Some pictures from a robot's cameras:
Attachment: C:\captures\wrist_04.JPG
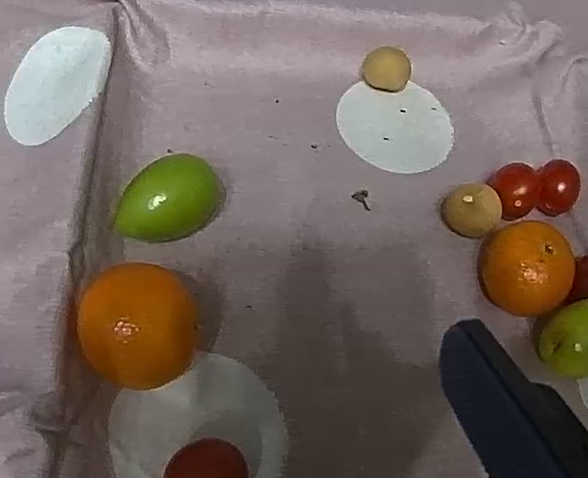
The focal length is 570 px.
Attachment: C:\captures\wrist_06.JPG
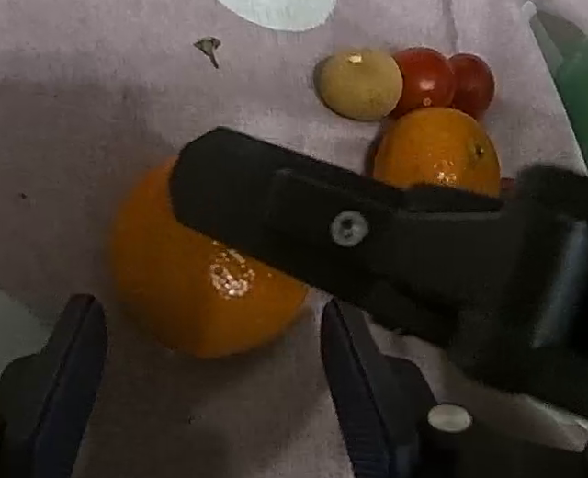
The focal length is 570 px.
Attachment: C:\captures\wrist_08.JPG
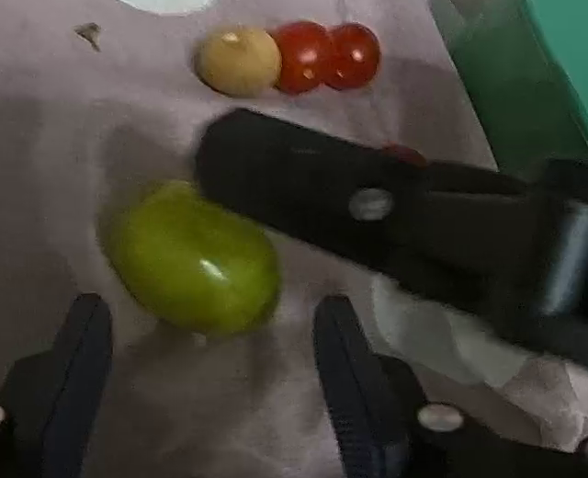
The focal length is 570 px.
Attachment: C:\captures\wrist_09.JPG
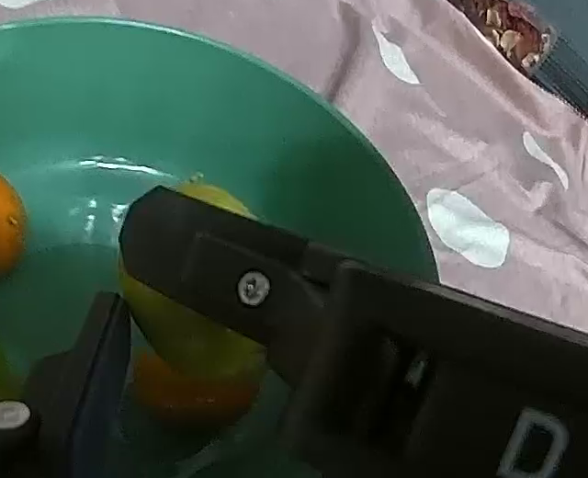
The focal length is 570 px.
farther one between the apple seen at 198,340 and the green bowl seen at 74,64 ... the green bowl
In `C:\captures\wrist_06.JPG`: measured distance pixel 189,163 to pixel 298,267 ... 1 in
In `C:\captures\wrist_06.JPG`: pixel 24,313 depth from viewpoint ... 5 in
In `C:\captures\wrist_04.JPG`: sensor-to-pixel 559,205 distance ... 10 in
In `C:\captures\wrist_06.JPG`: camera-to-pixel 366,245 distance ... 3 in
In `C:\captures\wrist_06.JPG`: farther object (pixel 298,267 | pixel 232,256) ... pixel 232,256
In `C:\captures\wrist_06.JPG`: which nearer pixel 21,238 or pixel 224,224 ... pixel 224,224
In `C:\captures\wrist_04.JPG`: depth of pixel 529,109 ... 12 in
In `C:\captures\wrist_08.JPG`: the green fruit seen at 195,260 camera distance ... 5 in
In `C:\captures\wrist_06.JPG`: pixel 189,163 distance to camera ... 4 in
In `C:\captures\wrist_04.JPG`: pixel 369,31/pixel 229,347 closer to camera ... pixel 229,347
